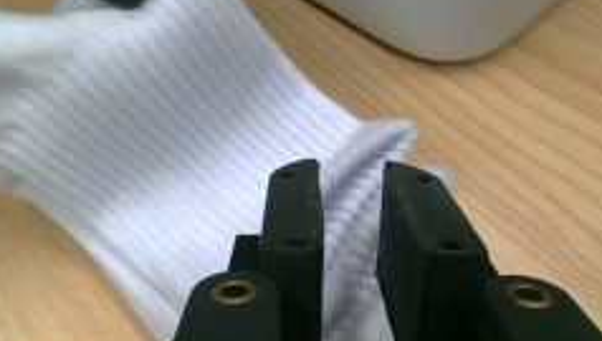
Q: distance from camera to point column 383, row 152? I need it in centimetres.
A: 16.6 cm or so.
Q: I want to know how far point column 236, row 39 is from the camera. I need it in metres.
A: Close to 0.154 m.
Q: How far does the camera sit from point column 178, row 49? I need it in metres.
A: Roughly 0.143 m from the viewpoint.
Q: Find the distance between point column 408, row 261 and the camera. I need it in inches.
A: It's about 3.3 in away.
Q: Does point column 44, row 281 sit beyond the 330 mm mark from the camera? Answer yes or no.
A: No.
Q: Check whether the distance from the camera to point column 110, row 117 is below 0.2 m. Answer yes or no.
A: Yes.
